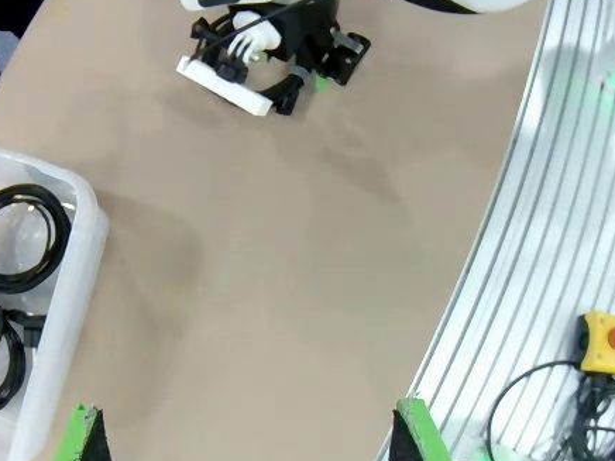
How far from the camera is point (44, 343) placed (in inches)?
15.66

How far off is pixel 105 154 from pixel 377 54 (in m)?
0.326

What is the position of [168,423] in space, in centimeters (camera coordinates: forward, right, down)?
(50.0, -14.5, 20.4)

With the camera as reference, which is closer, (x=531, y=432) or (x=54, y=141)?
(x=54, y=141)

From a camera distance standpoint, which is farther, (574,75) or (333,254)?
(574,75)

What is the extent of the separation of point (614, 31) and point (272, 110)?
0.637m

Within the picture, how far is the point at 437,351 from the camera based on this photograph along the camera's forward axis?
659mm

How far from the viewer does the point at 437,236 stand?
1.747 ft

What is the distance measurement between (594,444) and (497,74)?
54.6 cm

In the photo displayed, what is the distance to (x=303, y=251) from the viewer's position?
52.8cm

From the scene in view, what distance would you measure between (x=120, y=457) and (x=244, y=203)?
31.0 cm

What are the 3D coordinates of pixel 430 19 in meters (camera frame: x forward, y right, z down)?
(0.567, 0.151, -0.253)

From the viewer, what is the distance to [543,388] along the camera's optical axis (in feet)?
2.158

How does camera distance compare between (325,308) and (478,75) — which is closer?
(325,308)

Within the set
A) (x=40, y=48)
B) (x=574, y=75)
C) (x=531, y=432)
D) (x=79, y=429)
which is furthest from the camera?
(x=574, y=75)

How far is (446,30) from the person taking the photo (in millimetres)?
566

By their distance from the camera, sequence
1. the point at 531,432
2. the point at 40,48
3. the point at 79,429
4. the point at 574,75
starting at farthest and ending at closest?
the point at 574,75
the point at 531,432
the point at 40,48
the point at 79,429

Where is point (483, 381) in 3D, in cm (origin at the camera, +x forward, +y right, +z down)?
(65.6, 24.6, 20.1)

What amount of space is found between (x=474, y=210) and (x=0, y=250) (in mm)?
532

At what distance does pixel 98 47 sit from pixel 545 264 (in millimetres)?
657

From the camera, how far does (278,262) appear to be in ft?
1.724

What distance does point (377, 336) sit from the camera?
0.517 meters

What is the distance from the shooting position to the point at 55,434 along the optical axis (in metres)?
0.492
